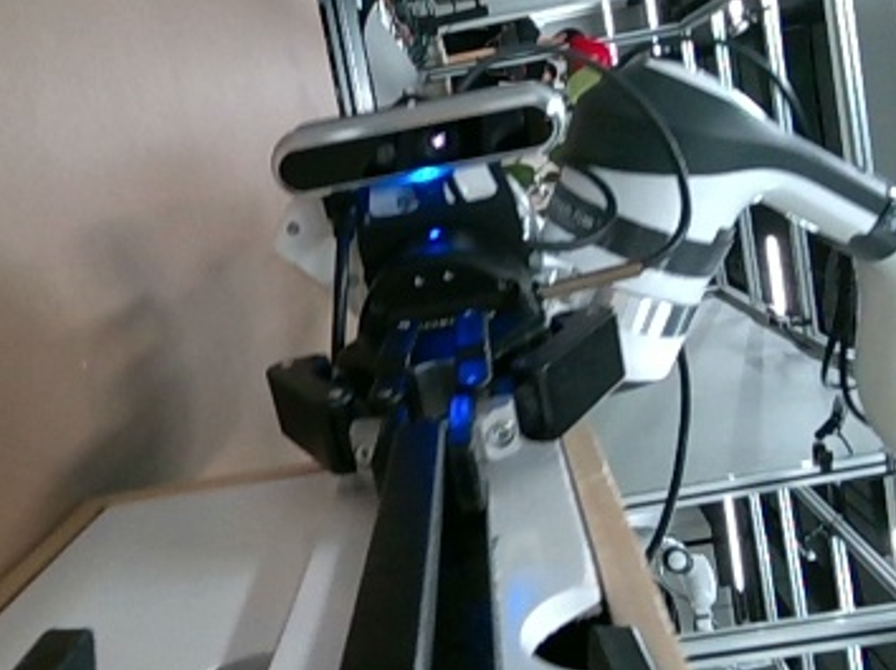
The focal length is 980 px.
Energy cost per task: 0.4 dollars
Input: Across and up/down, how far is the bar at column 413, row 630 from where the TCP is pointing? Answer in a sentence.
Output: To aim the arm at the bar at column 413, row 630, jog it 12 mm right and 7 mm up.
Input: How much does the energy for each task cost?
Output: The energy for each task costs 0.4 dollars.
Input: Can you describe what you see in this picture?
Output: I see a white and dark grey robot arm with a black gripper and a silver-edged camera bar in front of me, with a tan surface on the left and metal framing on the right.
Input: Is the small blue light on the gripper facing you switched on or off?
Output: The blue light is on.
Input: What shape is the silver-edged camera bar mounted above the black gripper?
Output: A long bar with rounded ends
